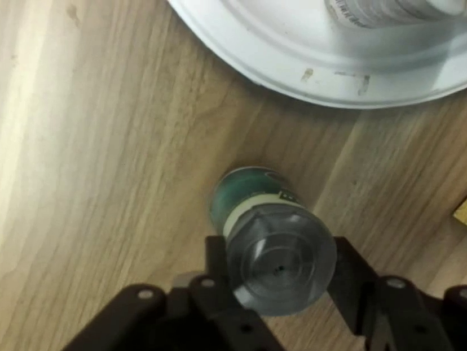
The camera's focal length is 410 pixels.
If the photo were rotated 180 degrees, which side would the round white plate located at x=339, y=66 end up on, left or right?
left

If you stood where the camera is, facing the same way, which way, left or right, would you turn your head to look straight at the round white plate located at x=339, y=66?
right

